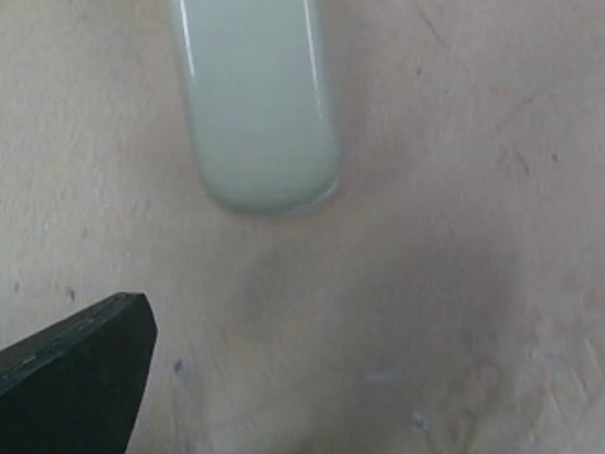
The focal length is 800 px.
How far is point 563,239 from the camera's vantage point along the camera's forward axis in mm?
184

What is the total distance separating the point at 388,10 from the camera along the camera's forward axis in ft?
0.635

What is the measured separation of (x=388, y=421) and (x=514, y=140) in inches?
2.83

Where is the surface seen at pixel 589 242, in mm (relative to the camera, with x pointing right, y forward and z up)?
(69, 184, -4)

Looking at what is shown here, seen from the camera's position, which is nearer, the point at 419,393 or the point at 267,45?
the point at 267,45

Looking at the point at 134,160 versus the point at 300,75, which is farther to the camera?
the point at 134,160

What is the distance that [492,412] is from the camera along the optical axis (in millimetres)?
180

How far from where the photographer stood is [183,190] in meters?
0.190

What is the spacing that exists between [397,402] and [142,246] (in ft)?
0.221

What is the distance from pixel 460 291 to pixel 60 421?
96 mm

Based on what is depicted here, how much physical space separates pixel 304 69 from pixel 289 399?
0.250 ft

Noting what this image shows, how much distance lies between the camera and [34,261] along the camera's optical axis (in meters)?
0.189

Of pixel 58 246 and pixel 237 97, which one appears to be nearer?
pixel 237 97

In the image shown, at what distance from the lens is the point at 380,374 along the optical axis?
0.599ft

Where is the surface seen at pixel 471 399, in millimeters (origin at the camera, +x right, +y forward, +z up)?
(39, 181, -39)

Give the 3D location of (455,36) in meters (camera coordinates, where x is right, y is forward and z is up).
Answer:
(0.038, 0.192, 0.047)

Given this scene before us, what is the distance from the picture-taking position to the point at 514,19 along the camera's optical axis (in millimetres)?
192

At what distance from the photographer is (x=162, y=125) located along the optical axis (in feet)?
0.630

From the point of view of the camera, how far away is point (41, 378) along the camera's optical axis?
113 millimetres

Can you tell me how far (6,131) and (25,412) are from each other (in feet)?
0.333

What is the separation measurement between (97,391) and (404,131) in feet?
0.307
